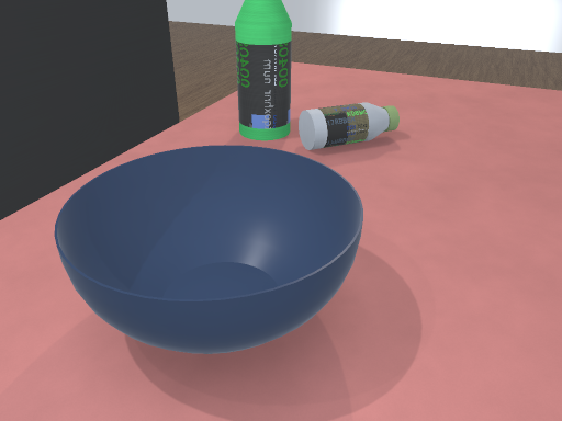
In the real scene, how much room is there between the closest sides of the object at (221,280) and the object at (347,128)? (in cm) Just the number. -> 16.9
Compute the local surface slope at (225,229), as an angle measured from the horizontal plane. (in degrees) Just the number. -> 41
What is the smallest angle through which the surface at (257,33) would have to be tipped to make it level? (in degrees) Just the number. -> 90
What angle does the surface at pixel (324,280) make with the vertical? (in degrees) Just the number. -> 3
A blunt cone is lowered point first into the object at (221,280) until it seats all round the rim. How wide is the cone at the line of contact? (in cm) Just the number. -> 17.3
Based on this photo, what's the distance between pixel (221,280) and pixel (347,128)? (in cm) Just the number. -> 26.5
